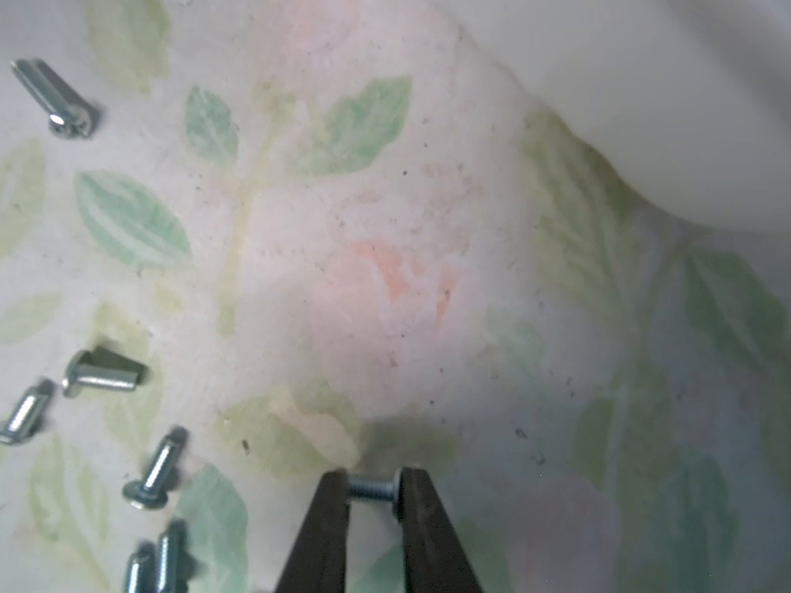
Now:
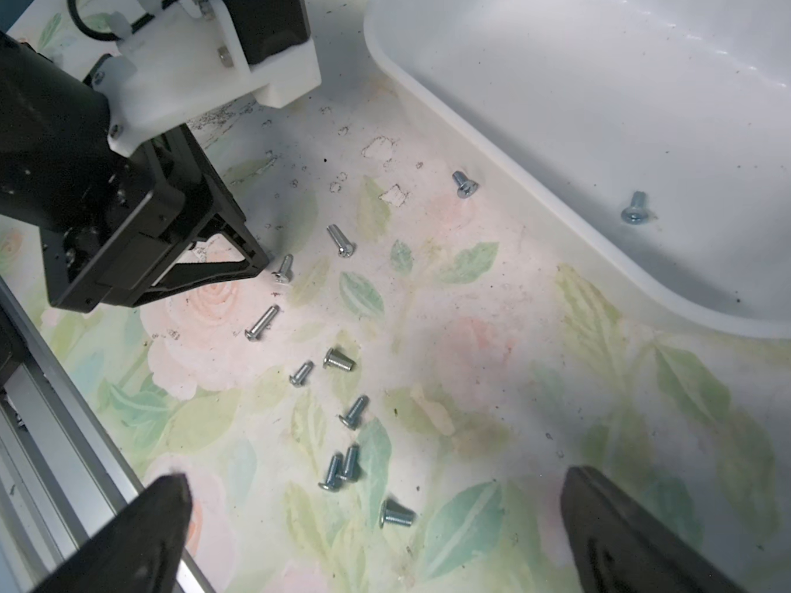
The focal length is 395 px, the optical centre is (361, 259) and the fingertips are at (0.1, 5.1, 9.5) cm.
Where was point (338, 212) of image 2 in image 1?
[39, 25]
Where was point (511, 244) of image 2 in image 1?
[436, 78]
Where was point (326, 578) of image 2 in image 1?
out of view
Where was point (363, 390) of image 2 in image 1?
[174, 418]
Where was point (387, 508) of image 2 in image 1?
out of view
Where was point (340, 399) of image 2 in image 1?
[129, 443]
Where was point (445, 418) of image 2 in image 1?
[341, 438]
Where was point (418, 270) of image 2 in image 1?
[252, 153]
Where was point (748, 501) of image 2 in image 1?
out of view
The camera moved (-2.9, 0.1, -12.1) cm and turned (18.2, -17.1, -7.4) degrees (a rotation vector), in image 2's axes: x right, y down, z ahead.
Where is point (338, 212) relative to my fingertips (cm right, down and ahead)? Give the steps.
Match in image 1: (39, 25)
Lens distortion: small
Corrected for the turn = (39, 25) rotated by (-18.2, 17.1, 7.4) degrees = (241, 171)
Shift in x = 241 - 338 = -97 px
Pixels from centre = 241 - 361 = -120 px
Depth = (focal length * move right - pixels from centre * move ahead) / shift = (395 * (-2.9) - (-120) * (-12.1)) / (-97) = (-1145.5 - 1452) / (-97) = -2597.5 / (-97) = 26.8 cm
Right of the camera ≈ -1.6 cm
Down from the camera ≈ -3.0 cm
From the fingertips = (right, down, depth) - fingertips = (-1.6, -3.0, 26.8) - (0.1, 5.1, 9.5) = (-1.7, -8.1, 17.3) cm
Between the fingers? no
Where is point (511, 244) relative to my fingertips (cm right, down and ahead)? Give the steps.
Match in image 1: (436, 78)
Lens distortion: small
Corrected for the turn = (436, 78) rotated by (-18.2, 17.1, 7.4) degrees = (573, 222)
Shift in x = 573 - 511 = 62 px
Pixels from centre = 573 - 361 = 212 px
Depth = (focal length * move right - pixels from centre * move ahead) / shift = (395 * (-2.9) - 212 * (-12.1)) / 62 = (-1145.5 - (-2565.2)) / 62 = 1419.7 / 62 = 22.9 cm
Right of the camera = (x - centre x) * depth / focal length = (511 - 361) * 22.9 / 395 = 8.7 cm
Down from the camera = (y - centre y) * depth / focal length = (244 - 259) * 22.9 / 395 = -0.9 cm
From the fingertips = (right, down, depth) - fingertips = (8.7, -0.9, 22.9) - (0.1, 5.1, 9.5) = (8.6, -6.0, 13.4) cm
Between the fingers? no
